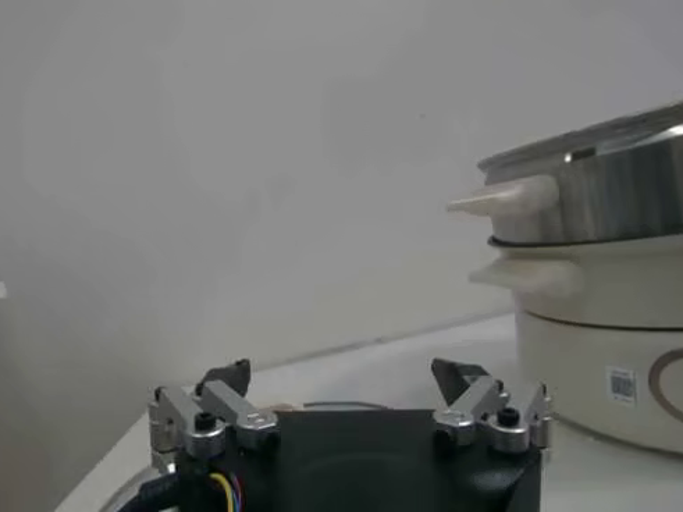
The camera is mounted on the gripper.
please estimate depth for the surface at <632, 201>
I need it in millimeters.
278 mm
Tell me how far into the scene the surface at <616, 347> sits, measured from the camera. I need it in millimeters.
304 mm
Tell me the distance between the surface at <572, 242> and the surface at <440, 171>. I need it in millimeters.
409 mm
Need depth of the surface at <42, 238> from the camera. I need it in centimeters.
68.0 cm
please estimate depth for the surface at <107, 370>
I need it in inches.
27.8 in
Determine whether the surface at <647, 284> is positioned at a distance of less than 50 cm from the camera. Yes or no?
Yes
